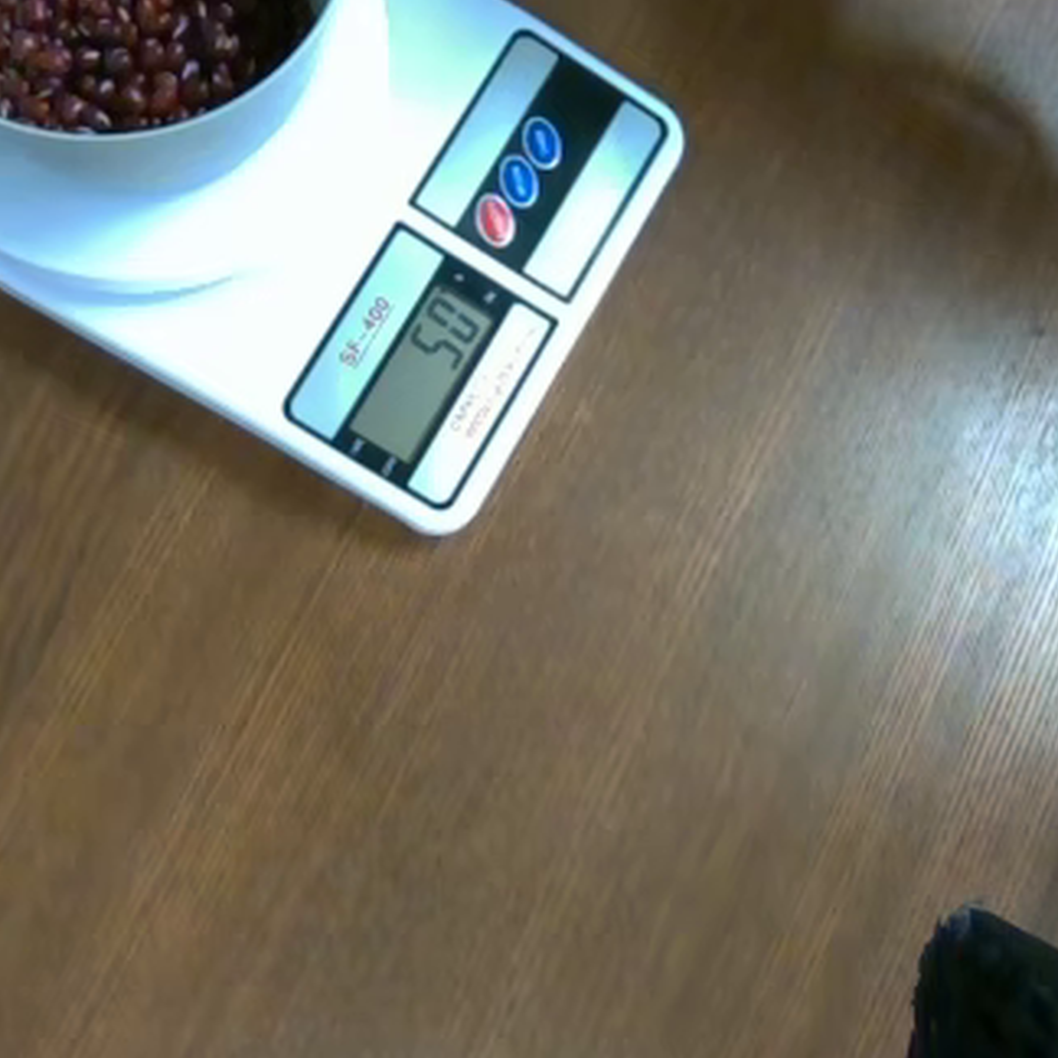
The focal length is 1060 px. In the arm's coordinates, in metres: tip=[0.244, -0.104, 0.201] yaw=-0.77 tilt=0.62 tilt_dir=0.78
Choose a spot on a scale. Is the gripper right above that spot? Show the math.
Scale: at (458, 305)
Going straight down, the gripper lands at: (429, 818)
Offset right in the image ≈ 0.007 m
Offset up in the image ≈ 0.148 m
Image right, in the arm's axes = (cos(yaw), sin(yaw)) = (cos(-0.77), sin(-0.77)) = (0.718, -0.696)
Image up, in the arm's axes = (-sin(yaw), cos(yaw)) = (0.696, 0.718)
Move = offset right × image right + offset up × image up = 0.007 × (0.718, -0.696) + 0.148 × (0.696, 0.718) = (0.108, 0.101) m
Goal = tip + move = (0.244, -0.104) + (0.108, 0.101) = (0.352, -0.003) m
Length of the move = √(0.108² + 0.101²) = 0.148 m
Lined up (within 0.02 m)? 0.148 ≥ 0.02, so no
